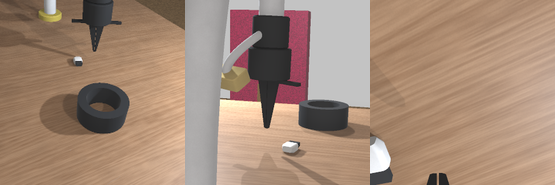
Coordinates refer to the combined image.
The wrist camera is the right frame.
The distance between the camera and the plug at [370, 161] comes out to 138 millimetres.
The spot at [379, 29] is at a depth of 118 millimetres.
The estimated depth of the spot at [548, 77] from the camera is 146 millimetres.
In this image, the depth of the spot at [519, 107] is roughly 153 millimetres.
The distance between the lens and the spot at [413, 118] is 145 millimetres.
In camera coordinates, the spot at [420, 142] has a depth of 155 millimetres.
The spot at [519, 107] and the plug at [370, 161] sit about 107 millimetres from each other.
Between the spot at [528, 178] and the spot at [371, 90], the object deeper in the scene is the spot at [528, 178].
